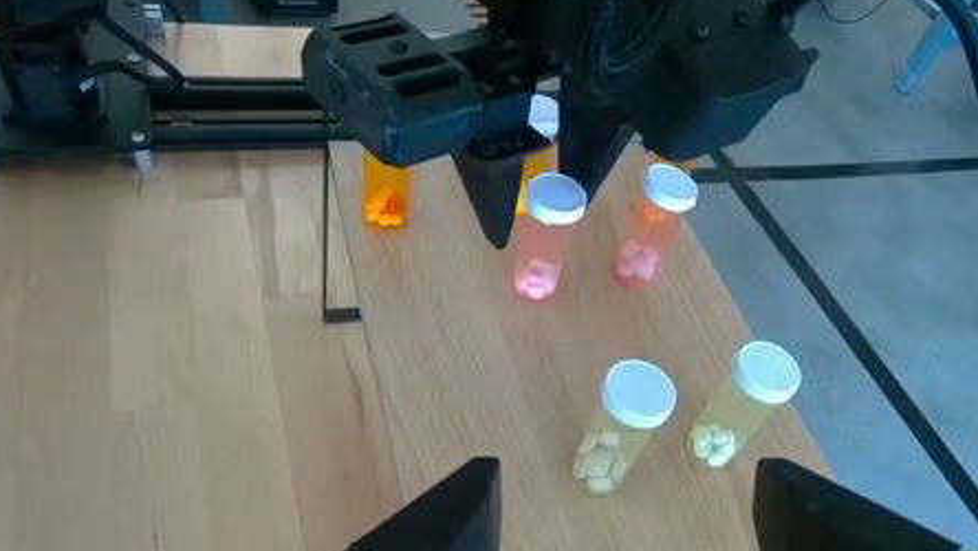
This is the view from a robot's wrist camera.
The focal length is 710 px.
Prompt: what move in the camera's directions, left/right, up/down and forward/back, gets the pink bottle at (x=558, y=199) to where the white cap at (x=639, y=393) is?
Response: right 1.1 inches, then down 3.3 inches, then back 2.2 inches

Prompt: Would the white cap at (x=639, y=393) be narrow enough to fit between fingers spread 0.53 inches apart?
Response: no

